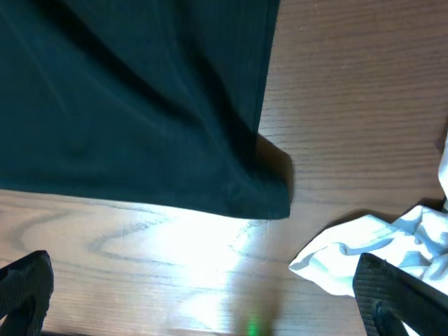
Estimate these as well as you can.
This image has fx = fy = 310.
distance left right from fingers to the dark fabric at <86, 95>, in m?
=> Approximately 0.093 meters left.
Give me the fingertip distance to the cloth at <445, 246>. (in m)
=> 0.226 meters away.
What is the projected distance from the fingertips to the dark fabric at <86, 95> along the approach direction, in m?
=> 0.170 meters.
Which way, up or down in the wrist camera picture, should the jaws move so they point straight at the dark fabric at <86, 95>?
=> Head up to aim at the dark fabric at <86, 95>.
